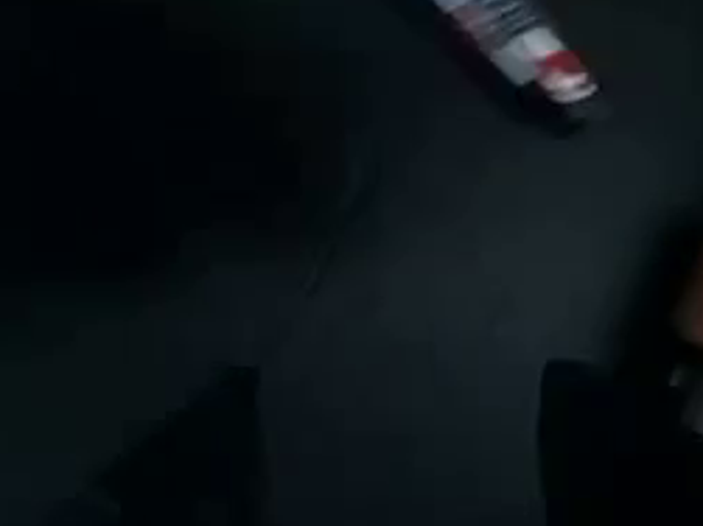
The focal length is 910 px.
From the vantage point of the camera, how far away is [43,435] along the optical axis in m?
0.131

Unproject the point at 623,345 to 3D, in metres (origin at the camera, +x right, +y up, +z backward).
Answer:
(0.046, -0.014, -0.158)

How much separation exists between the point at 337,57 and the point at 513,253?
43 mm

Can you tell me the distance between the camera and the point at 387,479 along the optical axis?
0.499 feet

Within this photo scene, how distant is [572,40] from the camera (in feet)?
0.446

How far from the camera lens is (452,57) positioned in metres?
0.131

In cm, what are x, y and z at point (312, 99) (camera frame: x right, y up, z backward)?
(-0.6, 2.3, -12.7)

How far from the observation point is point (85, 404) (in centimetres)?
13.1

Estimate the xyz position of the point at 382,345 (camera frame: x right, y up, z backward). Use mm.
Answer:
(5, -13, -143)

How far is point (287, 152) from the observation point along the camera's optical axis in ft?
0.421

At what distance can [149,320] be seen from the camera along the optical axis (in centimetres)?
13.0

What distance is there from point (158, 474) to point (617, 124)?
97 millimetres

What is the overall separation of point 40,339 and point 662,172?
0.100 metres

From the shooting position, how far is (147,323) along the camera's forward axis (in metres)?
0.130

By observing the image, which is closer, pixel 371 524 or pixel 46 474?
pixel 46 474

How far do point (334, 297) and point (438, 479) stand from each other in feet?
0.131

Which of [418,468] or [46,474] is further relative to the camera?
[418,468]

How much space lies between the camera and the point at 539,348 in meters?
0.153

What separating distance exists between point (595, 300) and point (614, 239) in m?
0.011

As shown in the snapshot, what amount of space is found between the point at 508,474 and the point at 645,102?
0.066 meters
